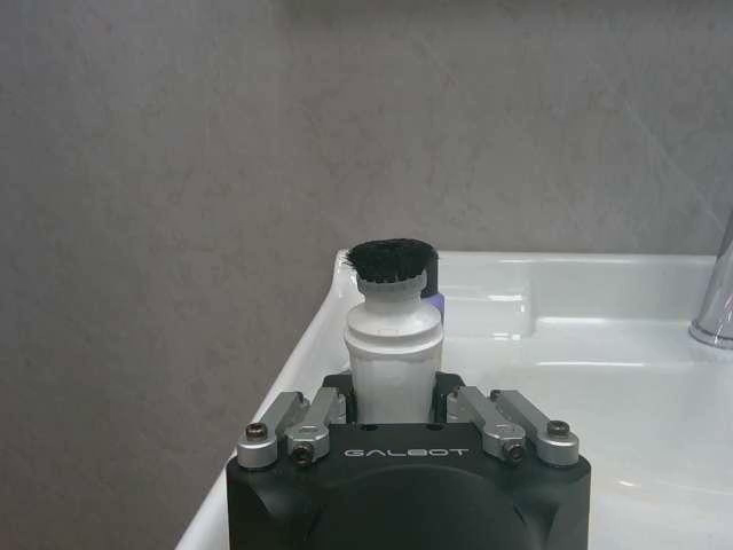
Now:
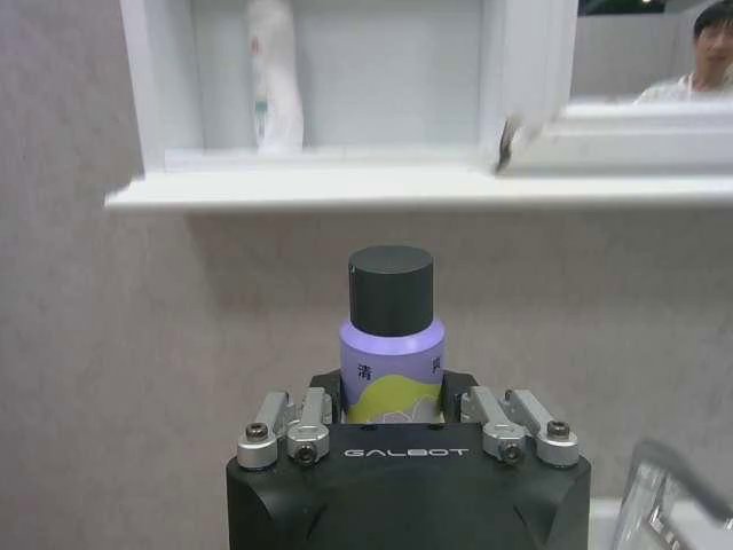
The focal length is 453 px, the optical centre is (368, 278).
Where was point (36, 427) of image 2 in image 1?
[102, 171]
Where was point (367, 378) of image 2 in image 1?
moved
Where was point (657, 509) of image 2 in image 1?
out of view
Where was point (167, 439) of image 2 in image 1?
[230, 181]
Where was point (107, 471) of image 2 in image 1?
[168, 221]
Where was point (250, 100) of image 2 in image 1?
out of view
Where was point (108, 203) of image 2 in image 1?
out of view
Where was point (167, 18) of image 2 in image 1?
out of view
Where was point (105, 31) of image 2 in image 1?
out of view
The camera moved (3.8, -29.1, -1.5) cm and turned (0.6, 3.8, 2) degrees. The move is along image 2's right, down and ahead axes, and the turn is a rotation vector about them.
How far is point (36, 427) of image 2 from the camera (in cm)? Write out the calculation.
Match in image 1: (102, 171)
Lens distortion: small
Corrected for the turn = (102, 171) rotated by (-0.6, -3.8, -2) degrees = (57, 182)
Disparity in y = 182 - 427 = -245 px
Pixels from centre = 182 - 278 = -96 px
Depth = (focal length · move down - pixels from centre · move ahead) / disparity = (453 · (-29.1) - (-96) · (-1.5)) / (-245) = (-13182.3 - 144) / (-245) = -13326.3 / (-245) = 54.4 cm
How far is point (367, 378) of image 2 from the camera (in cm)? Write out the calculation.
Match in image 1: it moved, so can't triangulate
Depth by eye ≈ 18.3 cm
